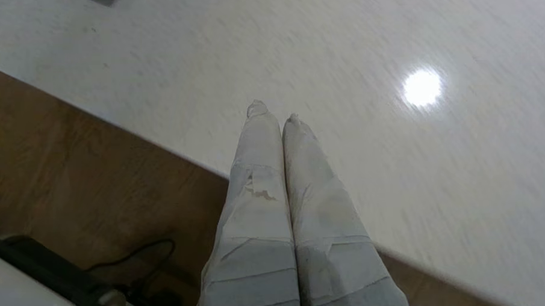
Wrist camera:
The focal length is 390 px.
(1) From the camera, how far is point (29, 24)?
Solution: 357mm.
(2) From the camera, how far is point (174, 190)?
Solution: 1180mm.
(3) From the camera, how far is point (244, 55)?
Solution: 341mm.
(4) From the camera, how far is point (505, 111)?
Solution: 302mm.
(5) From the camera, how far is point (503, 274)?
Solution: 284mm.
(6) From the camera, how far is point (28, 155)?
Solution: 1260mm.
